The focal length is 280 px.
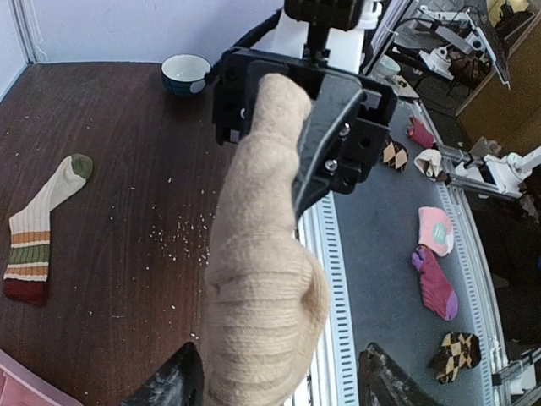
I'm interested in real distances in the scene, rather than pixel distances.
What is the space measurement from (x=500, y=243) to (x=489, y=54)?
0.64m

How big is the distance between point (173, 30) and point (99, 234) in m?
0.56

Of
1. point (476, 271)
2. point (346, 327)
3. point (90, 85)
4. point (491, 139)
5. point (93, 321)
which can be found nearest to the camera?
point (93, 321)

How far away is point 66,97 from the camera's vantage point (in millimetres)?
510

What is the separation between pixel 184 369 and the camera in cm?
7.7

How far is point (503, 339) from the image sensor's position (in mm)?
512

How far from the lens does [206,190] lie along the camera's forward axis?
1.626 feet

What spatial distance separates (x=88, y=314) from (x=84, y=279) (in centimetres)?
5.5

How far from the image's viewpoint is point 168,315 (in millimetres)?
380

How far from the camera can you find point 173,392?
0.219 ft

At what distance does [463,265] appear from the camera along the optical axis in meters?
0.58

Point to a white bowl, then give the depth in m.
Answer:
(186, 72), 0.587 m

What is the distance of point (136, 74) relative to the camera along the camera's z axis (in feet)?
1.96

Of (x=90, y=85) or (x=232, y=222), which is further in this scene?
(x=90, y=85)

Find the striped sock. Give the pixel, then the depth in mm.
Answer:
[38,233], 360 mm

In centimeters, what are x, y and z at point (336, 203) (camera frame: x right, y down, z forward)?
(11.4, -1.6, 55.4)

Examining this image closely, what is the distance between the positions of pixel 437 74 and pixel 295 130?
5.311 feet

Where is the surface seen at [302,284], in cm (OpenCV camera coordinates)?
(0.7, 2.0, 7.8)

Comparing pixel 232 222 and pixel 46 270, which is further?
pixel 46 270
